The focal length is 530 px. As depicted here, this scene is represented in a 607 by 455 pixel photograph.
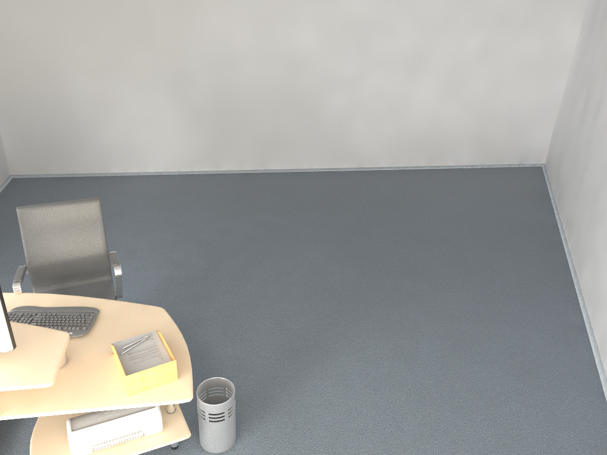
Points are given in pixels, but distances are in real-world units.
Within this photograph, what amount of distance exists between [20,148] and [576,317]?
6.05 m

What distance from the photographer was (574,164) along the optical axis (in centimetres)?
563

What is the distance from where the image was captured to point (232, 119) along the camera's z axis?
21.0ft

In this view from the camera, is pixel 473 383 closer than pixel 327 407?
No

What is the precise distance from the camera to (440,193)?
20.9 ft

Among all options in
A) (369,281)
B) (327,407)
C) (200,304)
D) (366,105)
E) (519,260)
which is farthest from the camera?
(366,105)

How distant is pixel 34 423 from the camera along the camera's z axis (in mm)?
3070

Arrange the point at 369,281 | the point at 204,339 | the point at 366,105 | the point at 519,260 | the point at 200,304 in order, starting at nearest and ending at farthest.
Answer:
the point at 204,339 → the point at 200,304 → the point at 369,281 → the point at 519,260 → the point at 366,105

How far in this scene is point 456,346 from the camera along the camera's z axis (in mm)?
3845

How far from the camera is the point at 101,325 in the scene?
2.74 metres

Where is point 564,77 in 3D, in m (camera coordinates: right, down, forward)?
(3.41, -1.96, 6.87)

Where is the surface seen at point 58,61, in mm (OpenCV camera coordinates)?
(-2696, -1829, 5782)

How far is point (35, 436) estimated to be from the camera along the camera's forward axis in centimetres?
265

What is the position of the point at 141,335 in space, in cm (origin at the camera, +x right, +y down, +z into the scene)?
(-79, 53, 257)

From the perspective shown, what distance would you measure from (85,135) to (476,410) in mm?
5174

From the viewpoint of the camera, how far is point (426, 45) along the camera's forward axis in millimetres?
6375

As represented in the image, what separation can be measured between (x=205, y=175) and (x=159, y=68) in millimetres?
1368

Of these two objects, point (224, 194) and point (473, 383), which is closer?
point (473, 383)

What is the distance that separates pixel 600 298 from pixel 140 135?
200 inches

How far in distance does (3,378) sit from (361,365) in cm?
221

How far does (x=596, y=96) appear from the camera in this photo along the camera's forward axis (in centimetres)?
520

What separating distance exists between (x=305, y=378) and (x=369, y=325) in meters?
0.77

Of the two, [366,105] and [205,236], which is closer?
[205,236]
